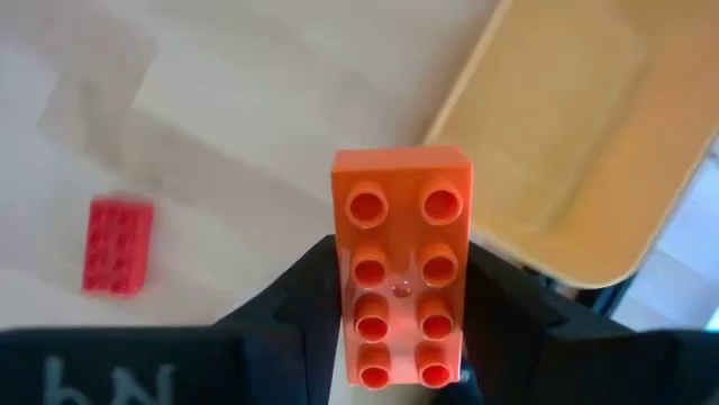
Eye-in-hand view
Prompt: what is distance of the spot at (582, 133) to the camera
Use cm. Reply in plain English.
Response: 28.0 cm or so.

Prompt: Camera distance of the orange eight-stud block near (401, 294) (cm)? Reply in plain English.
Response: About 9.0 cm.

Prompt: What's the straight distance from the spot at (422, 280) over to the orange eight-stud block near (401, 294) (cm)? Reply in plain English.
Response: About 0.6 cm.

